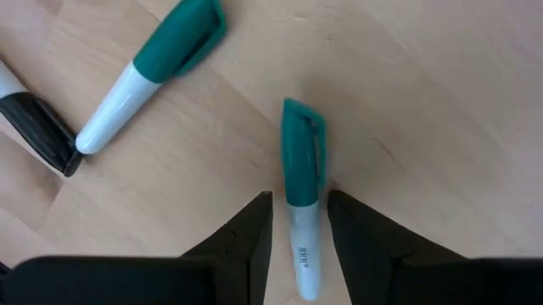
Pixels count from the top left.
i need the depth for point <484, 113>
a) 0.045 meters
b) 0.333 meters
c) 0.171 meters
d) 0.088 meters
d
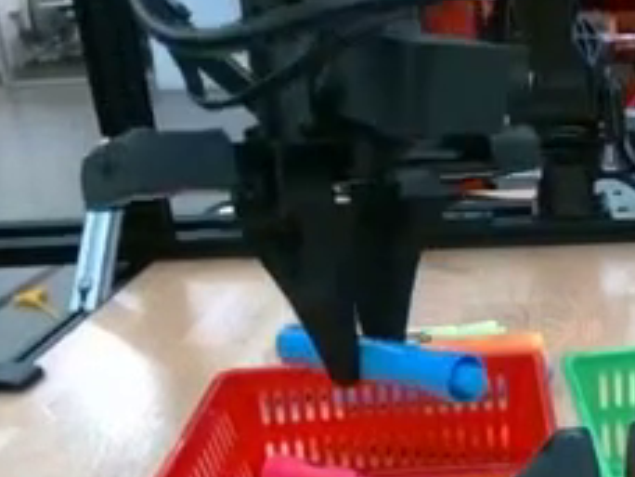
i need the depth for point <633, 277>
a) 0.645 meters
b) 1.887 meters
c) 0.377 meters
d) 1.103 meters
a
